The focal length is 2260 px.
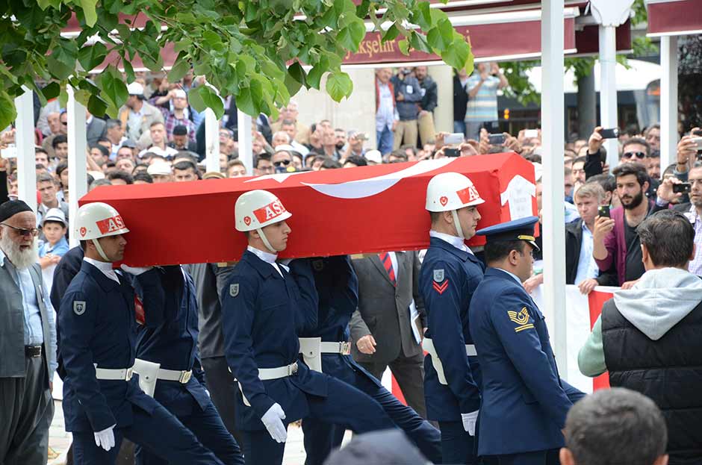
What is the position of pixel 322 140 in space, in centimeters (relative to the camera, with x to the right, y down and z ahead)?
(-40, -131, 3225)

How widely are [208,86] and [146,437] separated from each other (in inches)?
125

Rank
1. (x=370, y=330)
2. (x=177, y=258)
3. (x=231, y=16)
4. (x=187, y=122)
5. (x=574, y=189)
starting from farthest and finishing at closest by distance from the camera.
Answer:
(x=187, y=122)
(x=574, y=189)
(x=370, y=330)
(x=177, y=258)
(x=231, y=16)

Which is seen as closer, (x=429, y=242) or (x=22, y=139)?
(x=429, y=242)

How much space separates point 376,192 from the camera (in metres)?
13.0

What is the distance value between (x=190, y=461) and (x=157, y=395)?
849 mm

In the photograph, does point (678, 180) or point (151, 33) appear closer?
point (151, 33)

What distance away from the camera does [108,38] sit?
11.1 meters

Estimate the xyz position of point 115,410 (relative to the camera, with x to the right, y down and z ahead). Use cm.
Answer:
(-140, 105, 1337)

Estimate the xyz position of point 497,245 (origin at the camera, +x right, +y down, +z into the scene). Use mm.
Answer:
(738, 64, 11406)

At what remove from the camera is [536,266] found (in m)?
17.5

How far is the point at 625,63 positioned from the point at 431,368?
27.4 meters

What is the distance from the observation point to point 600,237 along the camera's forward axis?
15961mm

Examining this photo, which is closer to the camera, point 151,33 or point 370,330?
point 151,33

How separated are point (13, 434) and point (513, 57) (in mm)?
6540

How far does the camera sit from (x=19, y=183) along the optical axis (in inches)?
674

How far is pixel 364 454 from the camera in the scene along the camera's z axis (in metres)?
5.24

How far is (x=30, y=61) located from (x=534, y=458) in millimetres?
3193

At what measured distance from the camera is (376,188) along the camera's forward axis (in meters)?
13.0

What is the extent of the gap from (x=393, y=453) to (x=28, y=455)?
1013cm

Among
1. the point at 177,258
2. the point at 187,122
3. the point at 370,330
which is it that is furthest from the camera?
the point at 187,122

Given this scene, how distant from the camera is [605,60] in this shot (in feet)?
64.1

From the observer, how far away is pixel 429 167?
13383 millimetres
